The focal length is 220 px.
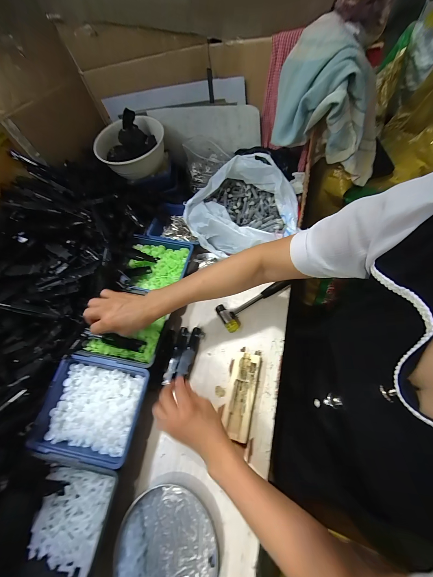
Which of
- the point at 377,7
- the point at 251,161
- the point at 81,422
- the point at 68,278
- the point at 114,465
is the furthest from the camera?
the point at 377,7

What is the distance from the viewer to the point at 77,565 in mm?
315

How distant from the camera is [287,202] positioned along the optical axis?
1.622 ft

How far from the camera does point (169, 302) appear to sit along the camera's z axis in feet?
1.189

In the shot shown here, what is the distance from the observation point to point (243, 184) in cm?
59.2

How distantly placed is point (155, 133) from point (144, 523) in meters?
0.777

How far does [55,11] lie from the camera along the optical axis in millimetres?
438

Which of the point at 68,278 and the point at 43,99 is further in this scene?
the point at 43,99

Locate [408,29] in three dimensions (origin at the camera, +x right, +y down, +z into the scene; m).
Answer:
(0.423, -0.573, 0.491)

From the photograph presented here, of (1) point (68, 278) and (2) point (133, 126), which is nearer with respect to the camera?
(1) point (68, 278)

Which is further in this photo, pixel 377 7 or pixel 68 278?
pixel 377 7

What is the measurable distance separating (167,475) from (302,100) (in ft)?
2.160

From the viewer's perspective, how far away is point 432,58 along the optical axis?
0.477 metres

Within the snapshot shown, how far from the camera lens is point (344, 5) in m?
1.170

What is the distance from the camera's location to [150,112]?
1.802 feet

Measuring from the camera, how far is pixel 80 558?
0.316 metres

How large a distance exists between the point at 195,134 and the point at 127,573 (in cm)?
82.5

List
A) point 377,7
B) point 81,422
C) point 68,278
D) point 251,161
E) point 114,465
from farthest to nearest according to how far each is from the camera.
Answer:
point 377,7 > point 251,161 > point 68,278 > point 81,422 > point 114,465

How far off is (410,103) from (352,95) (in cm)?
28.1

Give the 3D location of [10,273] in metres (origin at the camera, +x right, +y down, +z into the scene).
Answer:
(-0.406, -0.030, 0.437)

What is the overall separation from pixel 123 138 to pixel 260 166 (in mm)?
339

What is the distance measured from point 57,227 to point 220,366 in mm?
433

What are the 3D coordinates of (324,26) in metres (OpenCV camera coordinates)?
(0.166, -0.402, 0.341)
